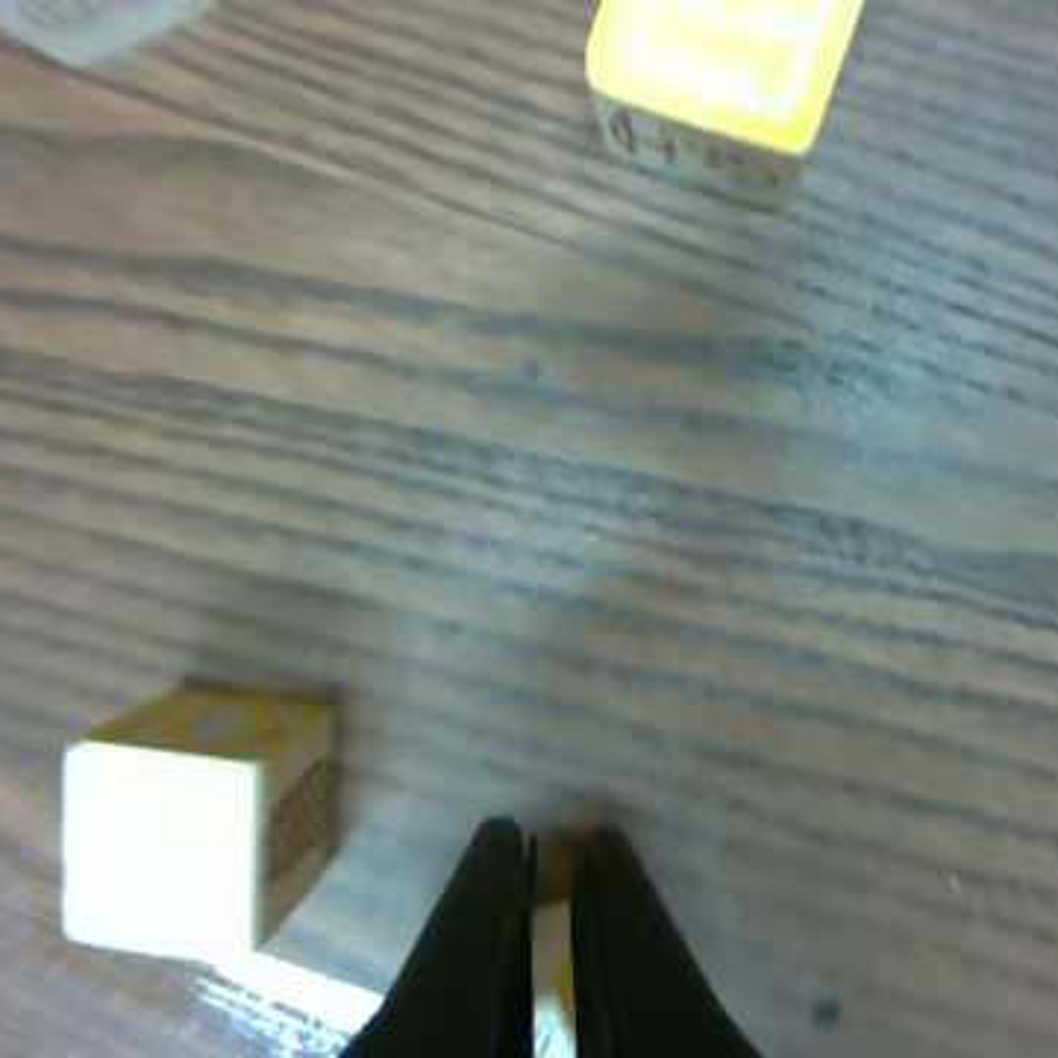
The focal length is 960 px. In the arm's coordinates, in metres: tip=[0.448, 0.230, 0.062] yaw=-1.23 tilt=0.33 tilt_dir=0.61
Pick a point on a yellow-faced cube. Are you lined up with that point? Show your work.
Yellow-faced cube: pixel (195, 777)
Spot straight below the gripper: (612, 693)
Offset right in the image ≈ -0.058 m
Offset up in the image ≈ -0.007 m
Image right, in the arm's axes = (cos(yaw), sin(yaw)) = (cos(-1.23), sin(-1.23)) = (0.334, -0.942)
Image up, in the arm's axes = (-sin(yaw), cos(yaw)) = (0.942, 0.334)
Move = offset right × image right + offset up × image up = -0.058 × (0.334, -0.942) + (-0.007) × (0.942, 0.334) = (-0.026, 0.052) m
Target = tip + move = (0.448, 0.230) + (-0.026, 0.052) = (0.422, 0.282) m
Length of the move = √((-0.026)² + 0.052²) = 0.058 m
Lined up (within 0.02 m)? 0.058 ≥ 0.02, so no
